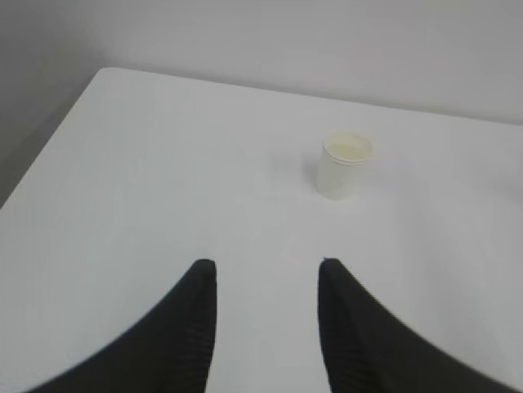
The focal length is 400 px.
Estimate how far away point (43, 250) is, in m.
0.472
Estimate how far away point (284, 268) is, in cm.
49.6
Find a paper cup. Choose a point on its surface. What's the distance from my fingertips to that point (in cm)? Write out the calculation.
Where the fingertips would meet: at (269, 289), depth ~ 12.0 cm
Paper cup: at (346, 149), depth ~ 58.7 cm
Ahead = object depth - fingertip depth = 58.7 - 12.0 = 46.7 cm
Right of the fingertips ~ 12.1 cm
Down from the fingertips ~ -8.1 cm
Distance = sqrt(ahead**2 + right**2 + down**2) = sqrt(46.7**2 + 12.1**2 + (-8.1)**2) = 48.9 cm
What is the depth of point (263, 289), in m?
0.471
